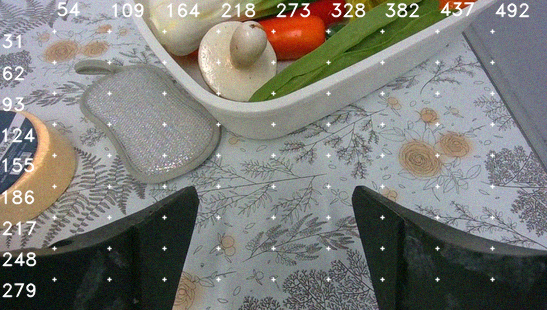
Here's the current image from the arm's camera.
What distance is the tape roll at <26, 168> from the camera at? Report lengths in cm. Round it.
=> Approximately 22 cm.
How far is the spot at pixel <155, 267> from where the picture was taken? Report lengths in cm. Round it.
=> Approximately 10 cm.
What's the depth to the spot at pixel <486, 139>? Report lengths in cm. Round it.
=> Approximately 27 cm.
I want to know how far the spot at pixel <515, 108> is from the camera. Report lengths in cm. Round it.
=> Approximately 30 cm.
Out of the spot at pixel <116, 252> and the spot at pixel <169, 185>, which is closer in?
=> The spot at pixel <116, 252>.
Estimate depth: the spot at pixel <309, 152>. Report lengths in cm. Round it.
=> Approximately 27 cm.
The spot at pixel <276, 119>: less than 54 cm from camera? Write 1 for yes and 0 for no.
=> 1
